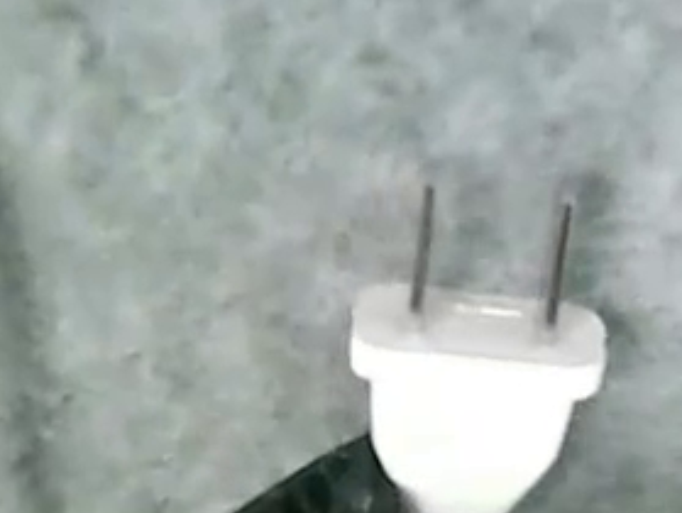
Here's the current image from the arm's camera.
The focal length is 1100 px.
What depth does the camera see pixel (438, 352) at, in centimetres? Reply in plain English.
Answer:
Estimated at 10.4 cm.
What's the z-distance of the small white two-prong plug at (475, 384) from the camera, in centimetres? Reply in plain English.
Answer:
Close to 10.5 cm.
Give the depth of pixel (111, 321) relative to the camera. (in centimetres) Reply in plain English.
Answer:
Estimated at 12.2 cm.
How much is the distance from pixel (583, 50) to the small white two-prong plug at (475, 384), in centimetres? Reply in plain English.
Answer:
That's roughly 3.4 cm.
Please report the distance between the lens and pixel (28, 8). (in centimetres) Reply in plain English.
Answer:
It's roughly 11.0 cm from the lens.
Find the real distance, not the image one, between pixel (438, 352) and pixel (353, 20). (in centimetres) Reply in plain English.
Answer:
3.3 cm or so.
